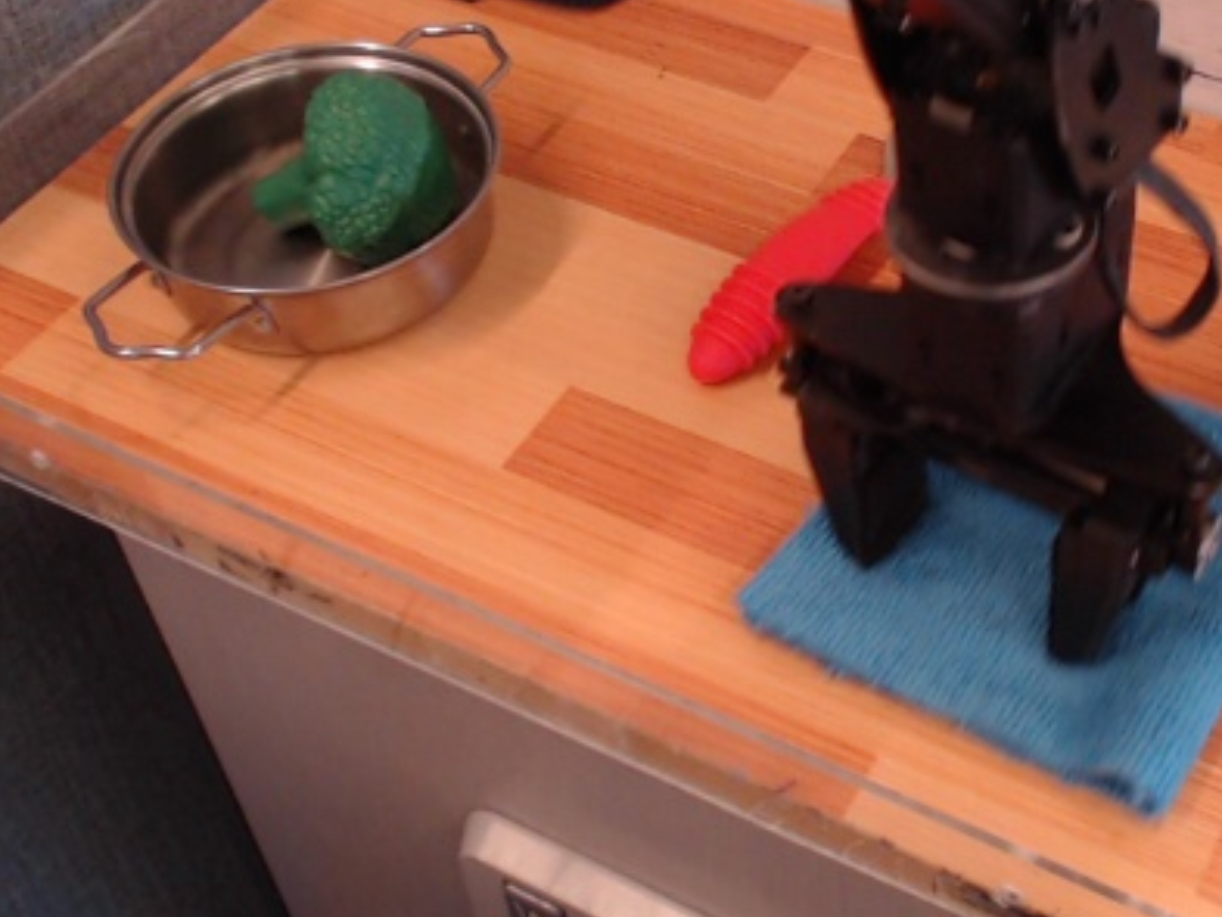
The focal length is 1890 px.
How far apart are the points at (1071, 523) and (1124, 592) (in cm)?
1.8
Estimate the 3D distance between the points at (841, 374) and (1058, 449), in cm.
5.6
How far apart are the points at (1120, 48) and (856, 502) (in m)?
0.143
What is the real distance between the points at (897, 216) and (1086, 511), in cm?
7.6
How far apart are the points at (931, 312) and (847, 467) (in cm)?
6.0
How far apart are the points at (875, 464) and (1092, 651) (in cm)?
6.3
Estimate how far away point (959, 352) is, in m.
0.368
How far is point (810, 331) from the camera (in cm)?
40.0
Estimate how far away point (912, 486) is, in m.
0.448
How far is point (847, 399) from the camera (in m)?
0.407
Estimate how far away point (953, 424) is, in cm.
38.0
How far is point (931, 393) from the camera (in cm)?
38.2
